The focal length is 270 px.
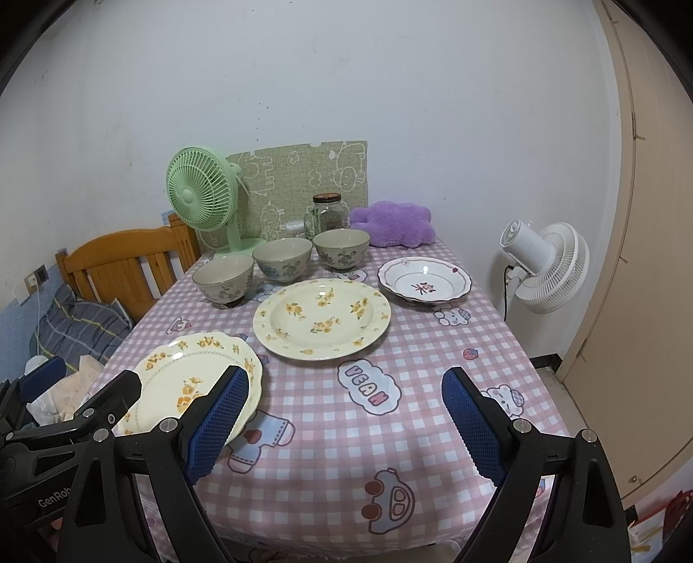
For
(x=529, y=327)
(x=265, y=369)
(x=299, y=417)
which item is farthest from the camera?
(x=529, y=327)

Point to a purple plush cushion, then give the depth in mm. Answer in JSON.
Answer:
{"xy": [394, 225], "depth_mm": 661}

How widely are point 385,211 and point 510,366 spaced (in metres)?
0.495

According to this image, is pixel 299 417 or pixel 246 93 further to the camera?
pixel 246 93

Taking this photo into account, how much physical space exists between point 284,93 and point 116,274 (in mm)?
945

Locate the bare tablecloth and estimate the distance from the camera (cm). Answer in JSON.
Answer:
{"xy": [329, 433], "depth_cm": 26.1}

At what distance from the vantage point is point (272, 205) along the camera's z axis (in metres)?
0.735

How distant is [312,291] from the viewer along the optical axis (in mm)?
470

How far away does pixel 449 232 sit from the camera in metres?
0.769

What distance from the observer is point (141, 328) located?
0.430 metres

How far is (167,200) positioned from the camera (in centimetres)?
70.7

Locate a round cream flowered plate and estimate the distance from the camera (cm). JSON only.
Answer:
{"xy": [323, 318], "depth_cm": 43.0}

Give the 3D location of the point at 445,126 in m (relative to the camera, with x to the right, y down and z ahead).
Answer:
(0.284, -0.479, 0.600)

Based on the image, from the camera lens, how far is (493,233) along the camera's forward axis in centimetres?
76.2

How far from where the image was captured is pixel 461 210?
2.394 ft

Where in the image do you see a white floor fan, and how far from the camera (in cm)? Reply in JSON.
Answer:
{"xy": [546, 264], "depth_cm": 58.1}

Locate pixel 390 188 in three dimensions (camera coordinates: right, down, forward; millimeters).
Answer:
(132, -308, 707)

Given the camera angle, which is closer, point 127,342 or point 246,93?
point 127,342

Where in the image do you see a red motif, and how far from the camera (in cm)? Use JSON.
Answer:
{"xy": [426, 288], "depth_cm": 49.3}

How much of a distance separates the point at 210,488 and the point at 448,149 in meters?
0.874

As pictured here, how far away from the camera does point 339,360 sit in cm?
35.7

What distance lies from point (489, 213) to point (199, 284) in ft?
2.680
